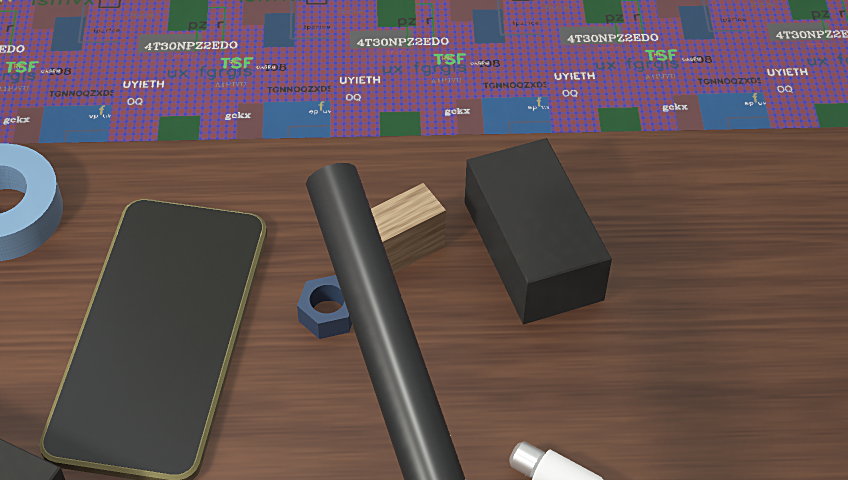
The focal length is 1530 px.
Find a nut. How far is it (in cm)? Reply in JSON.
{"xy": [323, 320], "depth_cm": 72.7}
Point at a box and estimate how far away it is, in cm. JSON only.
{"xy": [536, 231], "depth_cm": 73.2}
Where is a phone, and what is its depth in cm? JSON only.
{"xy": [156, 343], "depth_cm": 72.5}
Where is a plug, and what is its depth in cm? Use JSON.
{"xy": [547, 464], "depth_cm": 67.8}
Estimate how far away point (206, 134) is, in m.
1.94
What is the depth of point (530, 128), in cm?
195.5
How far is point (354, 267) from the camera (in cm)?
59.5
